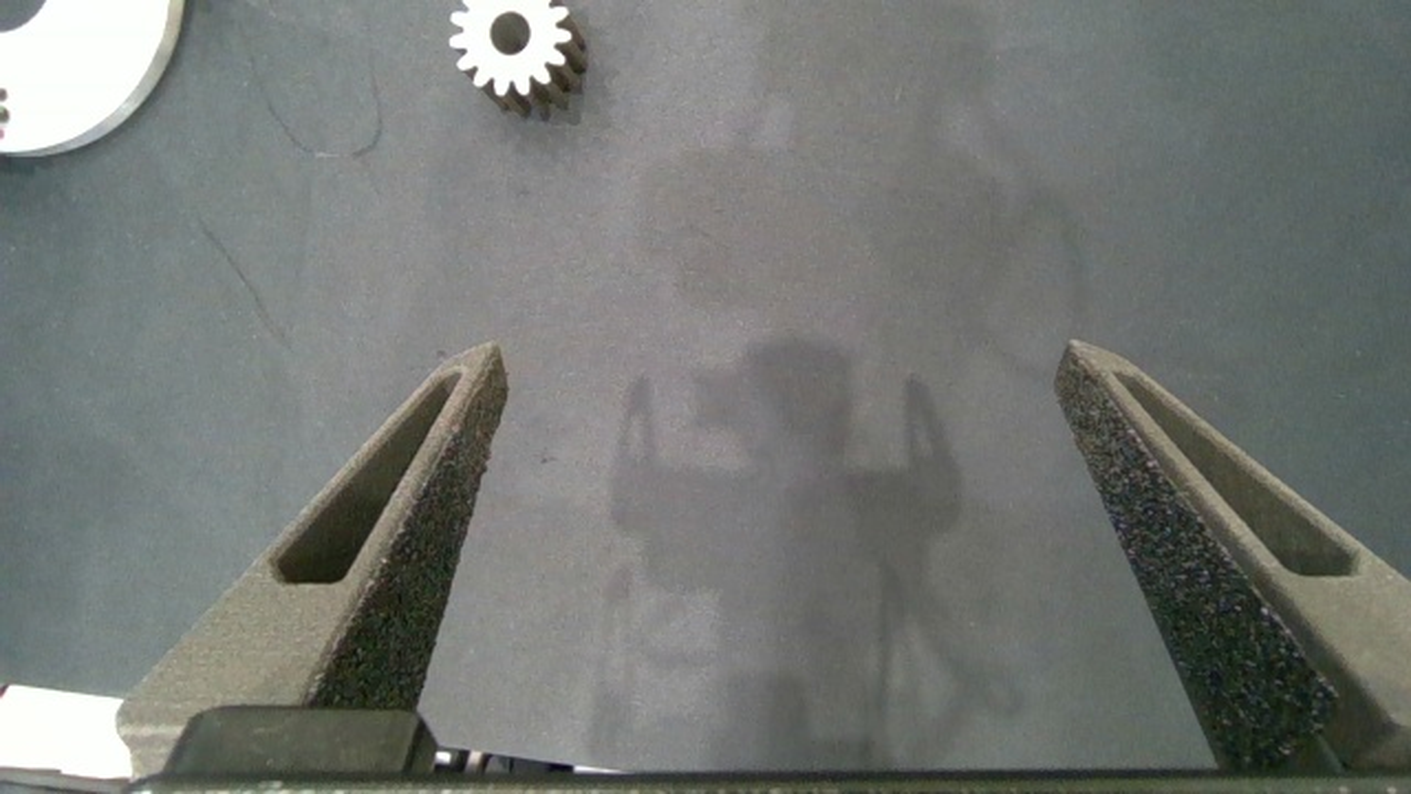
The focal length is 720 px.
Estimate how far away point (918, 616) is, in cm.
27.3
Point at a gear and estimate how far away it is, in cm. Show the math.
Pixel: (521, 45)
Endpoints: (461, 57), (585, 57)
Size in the image = 585 - 461 = 124 px
Actual size ≈ 4.2 cm
Depth = focal length * actual size / size in the image = 720 * 4.2 / 124 = 24.4 cm
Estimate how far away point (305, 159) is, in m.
0.277
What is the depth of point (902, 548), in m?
0.272
